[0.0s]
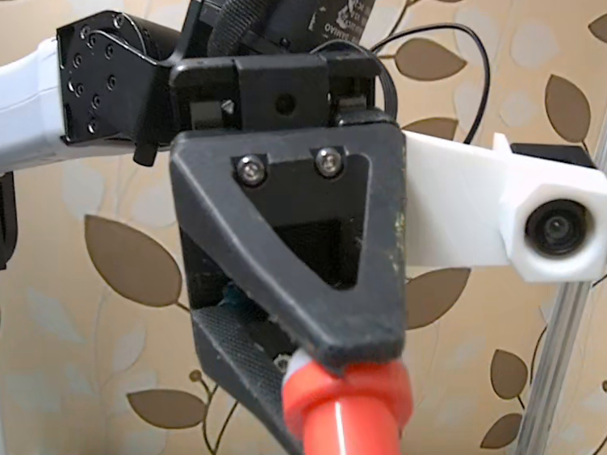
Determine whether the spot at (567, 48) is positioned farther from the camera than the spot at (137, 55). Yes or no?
yes
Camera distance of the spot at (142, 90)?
That's 25.3 cm.
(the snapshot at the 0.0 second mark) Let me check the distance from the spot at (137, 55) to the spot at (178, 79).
Around 9.3 cm.
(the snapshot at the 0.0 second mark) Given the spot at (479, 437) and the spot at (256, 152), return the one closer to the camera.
the spot at (256, 152)
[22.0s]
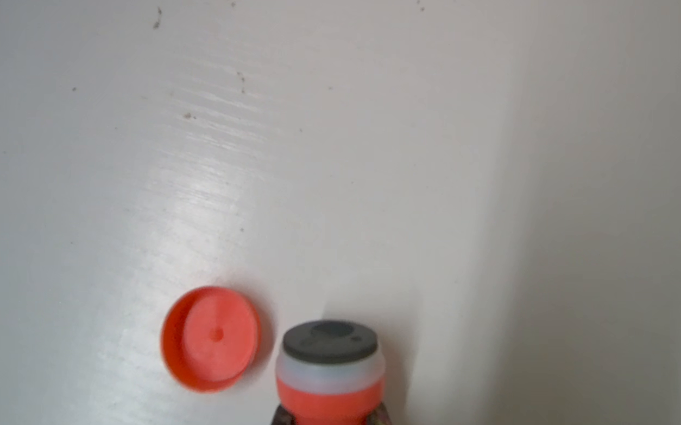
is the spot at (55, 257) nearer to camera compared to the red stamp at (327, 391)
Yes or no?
no
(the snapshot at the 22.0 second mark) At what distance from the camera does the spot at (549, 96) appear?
Maybe 11.4 cm.
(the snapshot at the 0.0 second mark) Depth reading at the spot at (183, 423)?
It's about 80.5 cm away.
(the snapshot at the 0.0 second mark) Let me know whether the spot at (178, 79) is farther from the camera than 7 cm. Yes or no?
yes
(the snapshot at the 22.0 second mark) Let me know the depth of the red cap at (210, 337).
About 9.9 cm from the camera.
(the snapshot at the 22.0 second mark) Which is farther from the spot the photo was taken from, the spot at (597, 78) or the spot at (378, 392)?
The spot at (597, 78) is further away.
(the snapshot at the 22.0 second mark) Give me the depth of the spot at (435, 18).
Maybe 11.6 cm.
